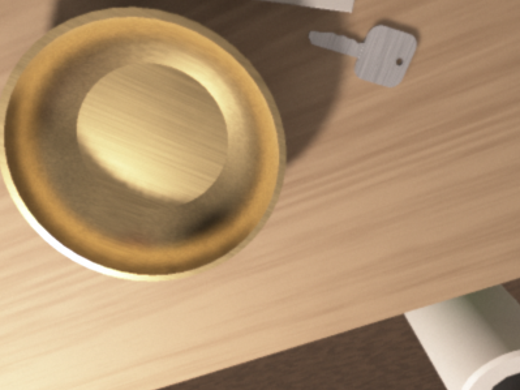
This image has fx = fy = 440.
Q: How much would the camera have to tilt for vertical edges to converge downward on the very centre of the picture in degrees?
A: 26 deg
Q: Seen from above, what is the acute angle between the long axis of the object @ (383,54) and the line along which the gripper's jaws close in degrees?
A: 19 deg
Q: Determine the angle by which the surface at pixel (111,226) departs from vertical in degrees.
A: 47 deg
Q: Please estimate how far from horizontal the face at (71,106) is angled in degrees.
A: 31 deg
